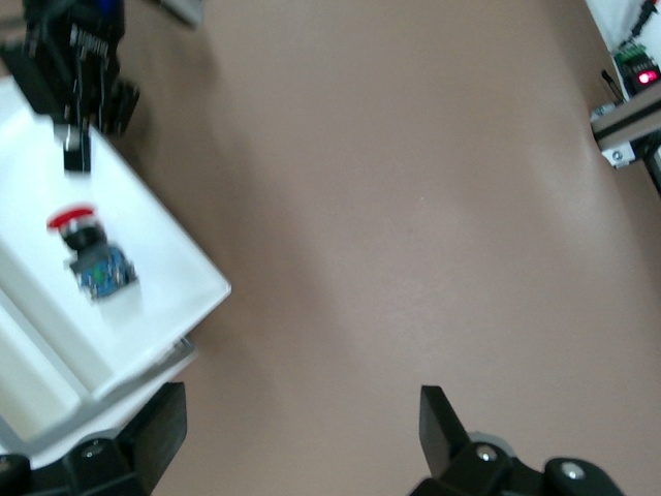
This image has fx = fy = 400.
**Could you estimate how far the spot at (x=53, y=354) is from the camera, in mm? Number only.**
303

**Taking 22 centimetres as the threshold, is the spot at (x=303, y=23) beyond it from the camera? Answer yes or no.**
Yes.

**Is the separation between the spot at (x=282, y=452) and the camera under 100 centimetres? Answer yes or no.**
Yes.

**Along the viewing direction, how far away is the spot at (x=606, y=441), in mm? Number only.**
477

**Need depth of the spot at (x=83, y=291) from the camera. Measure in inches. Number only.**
14.0

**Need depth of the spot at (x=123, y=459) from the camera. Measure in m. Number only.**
0.107

